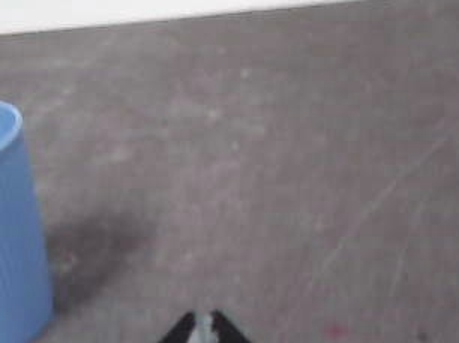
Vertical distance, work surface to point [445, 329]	0 millimeters
